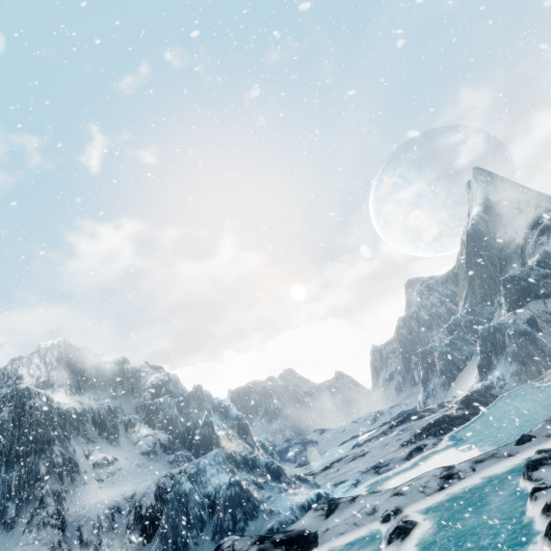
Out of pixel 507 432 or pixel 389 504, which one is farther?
pixel 507 432

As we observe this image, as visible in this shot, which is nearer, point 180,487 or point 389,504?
point 389,504

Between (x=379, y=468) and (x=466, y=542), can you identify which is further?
(x=379, y=468)

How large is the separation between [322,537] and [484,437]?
11503 mm

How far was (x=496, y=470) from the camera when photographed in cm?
1160

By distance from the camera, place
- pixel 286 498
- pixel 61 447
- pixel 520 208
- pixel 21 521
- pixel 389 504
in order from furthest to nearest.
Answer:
pixel 520 208 > pixel 61 447 > pixel 21 521 > pixel 286 498 > pixel 389 504

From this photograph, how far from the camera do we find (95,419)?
33687 mm

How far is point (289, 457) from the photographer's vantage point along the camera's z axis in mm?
63601

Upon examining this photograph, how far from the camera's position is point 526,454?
1170 cm

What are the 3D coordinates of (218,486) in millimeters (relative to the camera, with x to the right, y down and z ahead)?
(-3721, 13565, 19752)

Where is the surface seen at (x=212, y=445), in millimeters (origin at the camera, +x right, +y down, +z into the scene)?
(-6914, 18437, 33339)

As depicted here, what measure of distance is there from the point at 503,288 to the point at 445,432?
2487 centimetres

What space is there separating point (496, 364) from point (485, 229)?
111 feet

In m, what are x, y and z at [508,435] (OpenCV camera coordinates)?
(11.87, 8.22, 16.16)

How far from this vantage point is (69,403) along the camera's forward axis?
119 feet

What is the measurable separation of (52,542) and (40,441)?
1178 cm

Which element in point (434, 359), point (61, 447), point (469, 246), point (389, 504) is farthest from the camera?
point (469, 246)

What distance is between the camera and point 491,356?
109 ft

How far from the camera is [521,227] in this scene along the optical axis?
48.1 m

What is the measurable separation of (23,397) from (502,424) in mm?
38777

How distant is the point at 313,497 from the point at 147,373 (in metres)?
35.4

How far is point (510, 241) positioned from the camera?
5099cm

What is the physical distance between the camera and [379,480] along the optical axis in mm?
18305
